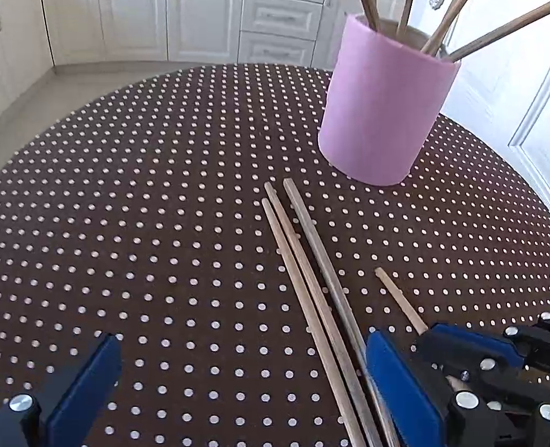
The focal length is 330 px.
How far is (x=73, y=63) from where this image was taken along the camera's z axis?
62.07 inches

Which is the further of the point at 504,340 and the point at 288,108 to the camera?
the point at 288,108

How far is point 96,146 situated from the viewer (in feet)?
0.722

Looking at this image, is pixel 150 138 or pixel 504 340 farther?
pixel 150 138

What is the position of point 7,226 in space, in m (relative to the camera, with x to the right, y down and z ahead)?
(-0.172, -0.001, 0.165)

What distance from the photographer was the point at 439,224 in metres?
0.222

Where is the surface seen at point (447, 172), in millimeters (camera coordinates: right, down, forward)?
(155, -47, 268)

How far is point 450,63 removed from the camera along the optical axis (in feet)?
0.522

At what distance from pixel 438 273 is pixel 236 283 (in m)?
0.128

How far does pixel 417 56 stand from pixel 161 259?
17.9 cm

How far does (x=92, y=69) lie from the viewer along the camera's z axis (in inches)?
63.10

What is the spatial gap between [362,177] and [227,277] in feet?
0.401

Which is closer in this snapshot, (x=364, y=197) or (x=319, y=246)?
(x=319, y=246)

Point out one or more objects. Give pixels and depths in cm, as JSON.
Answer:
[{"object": "pink cylindrical holder", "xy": [388, 105], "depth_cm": 18.3}]

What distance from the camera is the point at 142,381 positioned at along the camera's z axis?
129 mm

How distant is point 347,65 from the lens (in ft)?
0.608

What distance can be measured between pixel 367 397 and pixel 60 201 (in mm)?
213

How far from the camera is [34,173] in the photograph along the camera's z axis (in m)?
0.196
